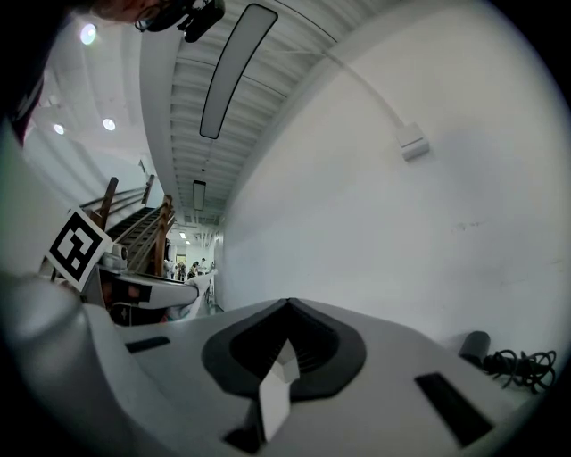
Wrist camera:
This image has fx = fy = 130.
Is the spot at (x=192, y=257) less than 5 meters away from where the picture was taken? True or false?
true
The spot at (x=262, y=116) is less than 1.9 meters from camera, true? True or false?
true
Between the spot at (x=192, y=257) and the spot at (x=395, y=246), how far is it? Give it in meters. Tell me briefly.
4.77 meters or so.
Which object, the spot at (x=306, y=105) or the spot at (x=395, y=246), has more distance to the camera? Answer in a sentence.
The spot at (x=306, y=105) is more distant.
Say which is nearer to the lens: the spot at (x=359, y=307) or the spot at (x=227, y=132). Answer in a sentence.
The spot at (x=359, y=307) is closer to the camera.
